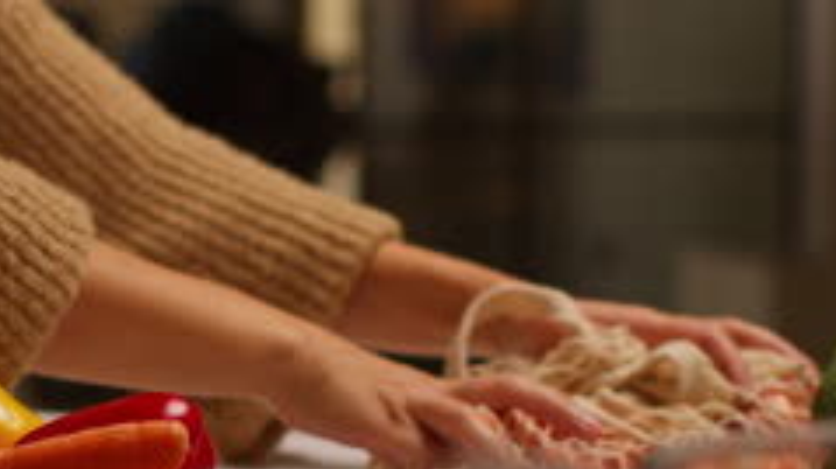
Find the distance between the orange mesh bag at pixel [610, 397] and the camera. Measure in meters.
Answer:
1.77
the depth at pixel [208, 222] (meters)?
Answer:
2.08
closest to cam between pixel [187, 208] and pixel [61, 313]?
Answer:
pixel [61, 313]
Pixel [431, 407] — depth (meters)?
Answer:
1.73
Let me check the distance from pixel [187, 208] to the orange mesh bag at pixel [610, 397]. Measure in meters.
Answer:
0.41
